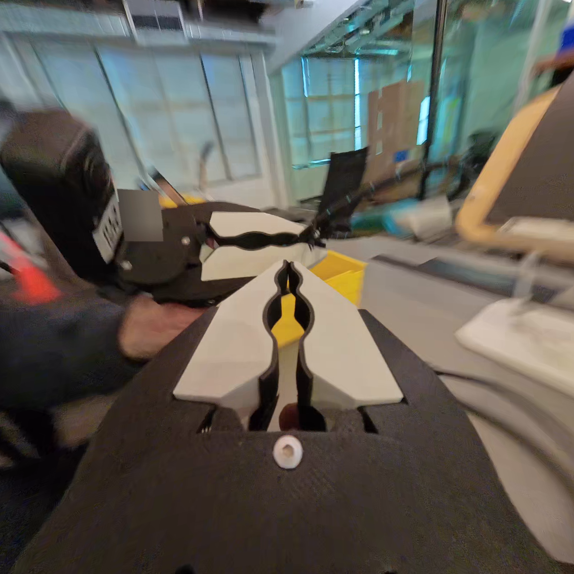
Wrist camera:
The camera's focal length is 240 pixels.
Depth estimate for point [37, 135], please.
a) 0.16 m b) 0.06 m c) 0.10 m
c) 0.10 m
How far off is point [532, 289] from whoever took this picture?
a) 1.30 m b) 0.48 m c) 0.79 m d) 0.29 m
b) 0.48 m
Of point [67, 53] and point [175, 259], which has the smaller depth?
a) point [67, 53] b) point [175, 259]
b) point [175, 259]
